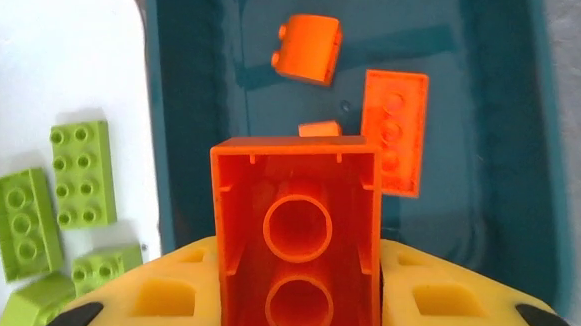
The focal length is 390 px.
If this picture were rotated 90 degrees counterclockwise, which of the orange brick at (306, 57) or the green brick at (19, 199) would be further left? the orange brick
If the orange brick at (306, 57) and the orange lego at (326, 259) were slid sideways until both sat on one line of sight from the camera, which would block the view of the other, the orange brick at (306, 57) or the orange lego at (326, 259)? the orange lego
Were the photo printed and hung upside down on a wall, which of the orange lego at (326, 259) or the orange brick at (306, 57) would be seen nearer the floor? the orange brick
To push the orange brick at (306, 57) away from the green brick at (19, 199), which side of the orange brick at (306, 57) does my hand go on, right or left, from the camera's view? left
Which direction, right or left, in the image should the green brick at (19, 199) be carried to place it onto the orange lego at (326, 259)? right
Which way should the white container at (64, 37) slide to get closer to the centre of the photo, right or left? right
